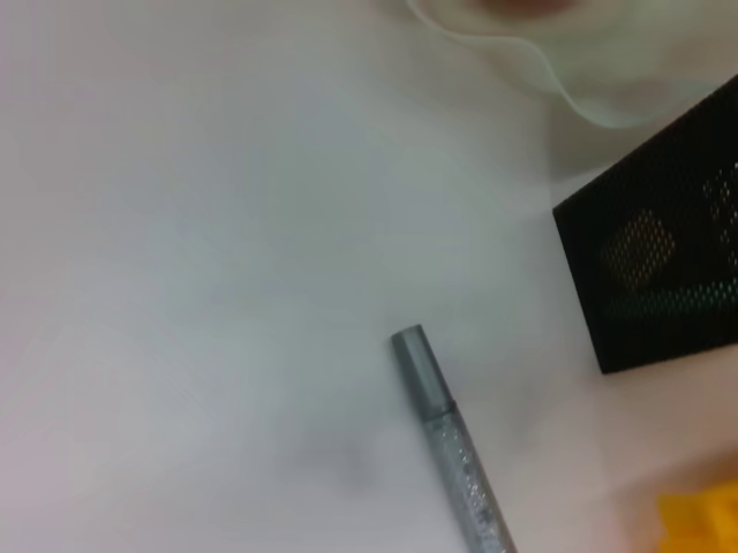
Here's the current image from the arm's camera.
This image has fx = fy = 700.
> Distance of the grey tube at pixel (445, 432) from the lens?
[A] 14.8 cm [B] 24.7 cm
[B]
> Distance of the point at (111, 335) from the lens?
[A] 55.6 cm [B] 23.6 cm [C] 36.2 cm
[B]
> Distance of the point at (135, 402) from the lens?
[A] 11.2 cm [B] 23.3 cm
[B]
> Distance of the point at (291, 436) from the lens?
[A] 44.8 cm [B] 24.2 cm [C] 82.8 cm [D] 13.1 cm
[B]
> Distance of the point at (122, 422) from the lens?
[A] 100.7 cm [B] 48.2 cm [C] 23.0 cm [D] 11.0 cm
[C]
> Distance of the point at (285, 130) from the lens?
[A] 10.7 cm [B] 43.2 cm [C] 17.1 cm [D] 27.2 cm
[D]
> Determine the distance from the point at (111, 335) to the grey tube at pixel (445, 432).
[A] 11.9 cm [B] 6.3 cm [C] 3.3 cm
[A]
